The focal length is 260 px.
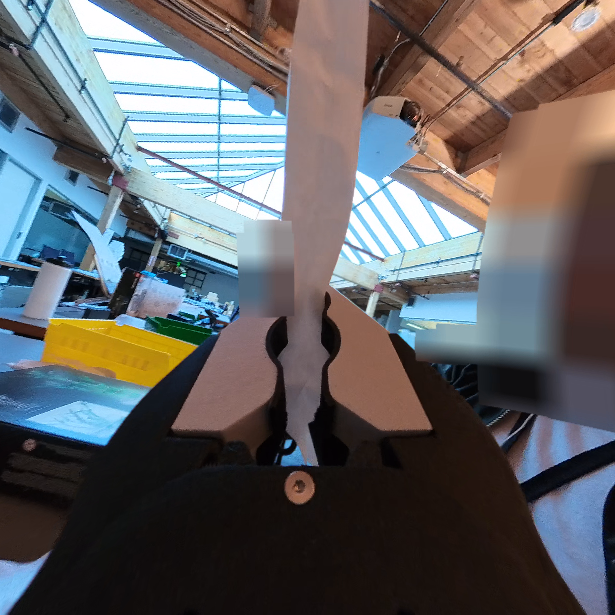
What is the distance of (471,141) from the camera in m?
2.84

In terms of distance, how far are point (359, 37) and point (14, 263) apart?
365.2 centimetres

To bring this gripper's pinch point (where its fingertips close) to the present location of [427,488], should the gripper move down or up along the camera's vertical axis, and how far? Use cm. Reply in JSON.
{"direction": "down", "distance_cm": 4.9}

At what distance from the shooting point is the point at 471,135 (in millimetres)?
2780

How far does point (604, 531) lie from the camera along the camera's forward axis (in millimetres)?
212

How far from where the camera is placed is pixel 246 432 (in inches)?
2.66

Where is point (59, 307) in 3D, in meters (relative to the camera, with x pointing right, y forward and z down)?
(-1.096, 1.140, 0.002)

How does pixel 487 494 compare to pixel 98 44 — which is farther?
pixel 98 44

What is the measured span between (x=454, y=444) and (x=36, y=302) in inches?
47.69

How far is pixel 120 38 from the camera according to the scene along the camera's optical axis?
11.902 ft

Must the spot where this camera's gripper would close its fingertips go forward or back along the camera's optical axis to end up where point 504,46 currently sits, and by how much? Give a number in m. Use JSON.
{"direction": "forward", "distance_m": 1.818}

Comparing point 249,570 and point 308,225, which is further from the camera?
point 308,225

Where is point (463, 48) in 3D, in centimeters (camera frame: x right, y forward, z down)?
(124.6, 205.4, -206.2)

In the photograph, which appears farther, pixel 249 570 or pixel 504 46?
pixel 504 46

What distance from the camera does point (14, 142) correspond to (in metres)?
4.60

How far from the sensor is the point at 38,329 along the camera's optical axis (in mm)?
772

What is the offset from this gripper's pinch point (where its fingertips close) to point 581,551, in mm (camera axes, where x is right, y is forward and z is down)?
(227, 61, 216)

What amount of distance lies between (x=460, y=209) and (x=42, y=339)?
374.8cm

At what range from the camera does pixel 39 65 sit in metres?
3.25

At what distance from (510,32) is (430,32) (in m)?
0.57

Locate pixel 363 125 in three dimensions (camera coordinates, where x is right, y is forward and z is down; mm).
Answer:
(447, 2063, -1454)

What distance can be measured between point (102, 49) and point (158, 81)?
0.75 metres

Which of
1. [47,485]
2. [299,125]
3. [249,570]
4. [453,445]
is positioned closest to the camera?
[249,570]

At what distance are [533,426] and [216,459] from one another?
391mm

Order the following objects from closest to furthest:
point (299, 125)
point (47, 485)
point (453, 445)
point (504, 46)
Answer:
point (453, 445) < point (299, 125) < point (47, 485) < point (504, 46)

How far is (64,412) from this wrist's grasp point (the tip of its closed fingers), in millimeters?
343

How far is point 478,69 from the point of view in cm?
215.8
